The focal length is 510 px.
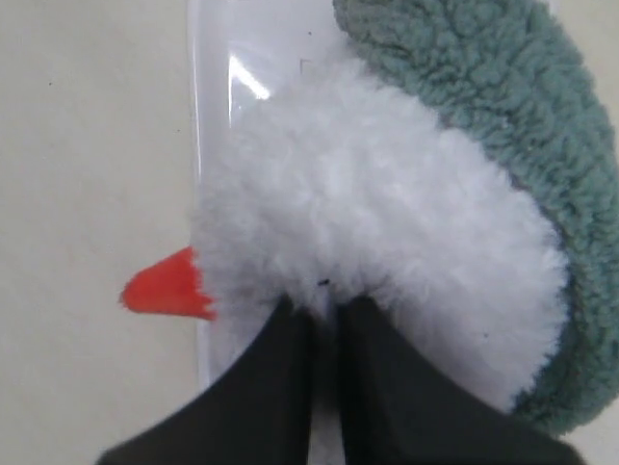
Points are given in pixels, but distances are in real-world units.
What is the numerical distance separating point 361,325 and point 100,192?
0.235 meters

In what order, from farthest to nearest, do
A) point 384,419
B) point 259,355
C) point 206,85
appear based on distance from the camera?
1. point 206,85
2. point 259,355
3. point 384,419

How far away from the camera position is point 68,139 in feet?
0.952

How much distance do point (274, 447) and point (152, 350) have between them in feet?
0.810

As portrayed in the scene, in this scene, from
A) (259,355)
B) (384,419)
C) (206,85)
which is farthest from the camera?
(206,85)

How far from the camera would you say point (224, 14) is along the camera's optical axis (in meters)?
0.286

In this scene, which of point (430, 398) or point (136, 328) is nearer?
point (430, 398)

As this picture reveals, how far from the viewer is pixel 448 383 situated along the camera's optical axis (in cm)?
7.7

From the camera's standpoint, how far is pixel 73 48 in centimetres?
29.1

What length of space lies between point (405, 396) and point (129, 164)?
9.95 inches

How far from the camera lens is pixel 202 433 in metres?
0.062

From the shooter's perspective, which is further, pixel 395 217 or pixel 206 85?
pixel 206 85

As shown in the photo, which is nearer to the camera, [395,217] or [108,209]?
[395,217]

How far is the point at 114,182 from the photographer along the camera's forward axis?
289mm

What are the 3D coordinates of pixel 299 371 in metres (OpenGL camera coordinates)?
(-0.002, -0.022, -0.081)

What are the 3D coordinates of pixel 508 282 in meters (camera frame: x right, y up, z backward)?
(0.047, -0.012, -0.123)

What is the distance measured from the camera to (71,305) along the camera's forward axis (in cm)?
28.9

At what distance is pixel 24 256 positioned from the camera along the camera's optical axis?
291 mm

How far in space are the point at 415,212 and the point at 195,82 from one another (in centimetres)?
20.3

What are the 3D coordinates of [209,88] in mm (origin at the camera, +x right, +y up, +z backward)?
(-56, 81, -286)

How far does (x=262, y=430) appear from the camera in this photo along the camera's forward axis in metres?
0.062

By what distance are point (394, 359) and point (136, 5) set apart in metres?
0.279
